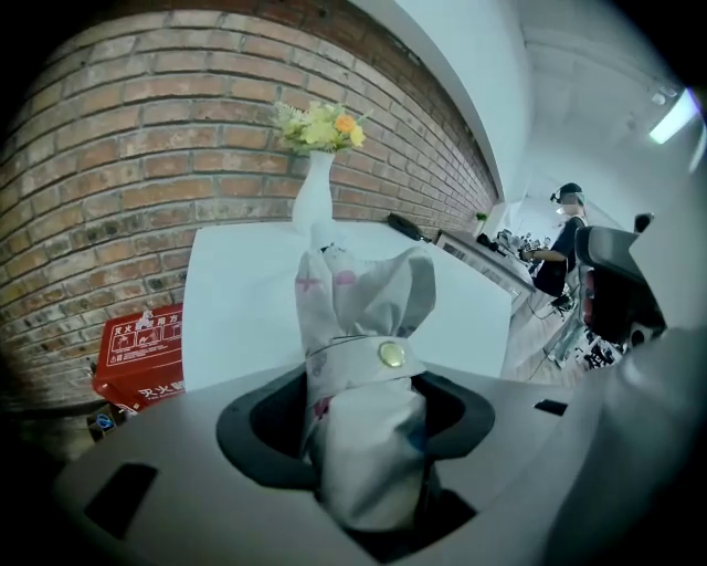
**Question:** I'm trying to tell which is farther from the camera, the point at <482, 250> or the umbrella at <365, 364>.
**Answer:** It's the point at <482, 250>.

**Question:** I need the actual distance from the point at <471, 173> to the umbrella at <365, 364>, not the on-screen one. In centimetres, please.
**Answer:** Just about 151.3 centimetres.

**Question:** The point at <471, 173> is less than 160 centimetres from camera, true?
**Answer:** yes

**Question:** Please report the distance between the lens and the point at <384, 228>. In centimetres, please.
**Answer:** The depth is 65.6 centimetres.

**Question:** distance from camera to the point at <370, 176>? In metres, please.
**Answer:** Roughly 0.538 metres.

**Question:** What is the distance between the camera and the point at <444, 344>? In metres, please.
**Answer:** Depth: 0.220 metres.

